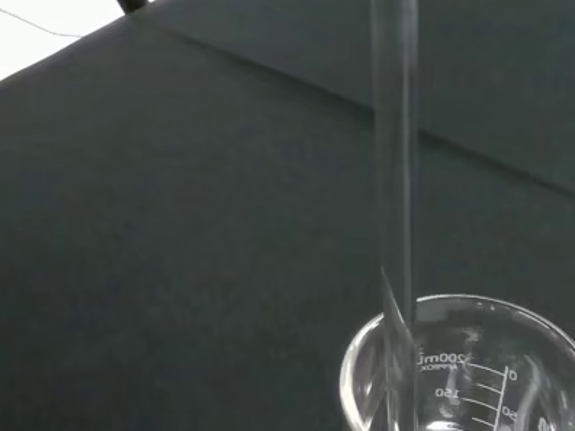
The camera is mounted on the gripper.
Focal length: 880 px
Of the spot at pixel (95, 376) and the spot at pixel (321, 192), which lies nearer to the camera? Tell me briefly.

Going with the spot at pixel (95, 376).

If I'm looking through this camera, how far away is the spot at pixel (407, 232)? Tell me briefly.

0.429 metres.

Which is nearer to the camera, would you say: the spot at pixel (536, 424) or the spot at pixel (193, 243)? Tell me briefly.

The spot at pixel (536, 424) is closest.

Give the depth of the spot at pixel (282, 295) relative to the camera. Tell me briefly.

0.401 metres, roughly.

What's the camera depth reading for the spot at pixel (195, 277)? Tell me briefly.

Estimated at 0.412 metres.

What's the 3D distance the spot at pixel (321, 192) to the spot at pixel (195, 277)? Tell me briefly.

About 0.085 metres apart.

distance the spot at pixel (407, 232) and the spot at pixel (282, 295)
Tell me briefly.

approx 0.071 metres

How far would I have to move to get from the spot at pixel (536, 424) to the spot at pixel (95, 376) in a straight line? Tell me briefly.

~0.185 metres

